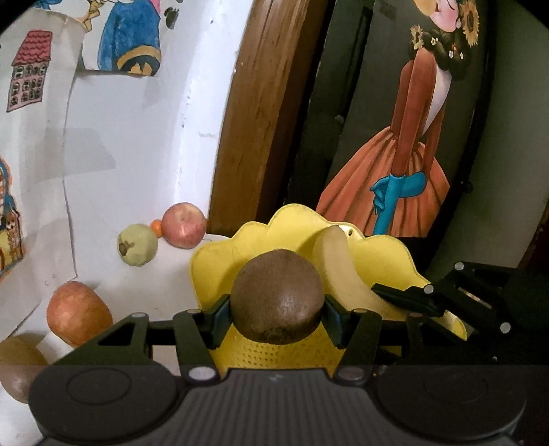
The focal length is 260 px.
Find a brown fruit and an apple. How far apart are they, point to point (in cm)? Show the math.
Brown fruit: at (277, 294), depth ~ 12.8 cm
Apple: at (184, 222), depth ~ 33.6 cm
Gap across the image ~ 13.8 cm
Depth gap = 33.6 - 12.8 = 20.8 cm
Straight-line distance = sqrt(gap across the image**2 + depth gap**2) = sqrt(13.8**2 + 20.8**2) = 25.0 cm
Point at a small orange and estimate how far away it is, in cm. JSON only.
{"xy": [159, 222], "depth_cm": 35.4}
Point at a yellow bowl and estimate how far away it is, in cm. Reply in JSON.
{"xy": [222, 267], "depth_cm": 19.1}
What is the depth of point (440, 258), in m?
1.215
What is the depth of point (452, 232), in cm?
115.1
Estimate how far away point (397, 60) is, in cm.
49.7
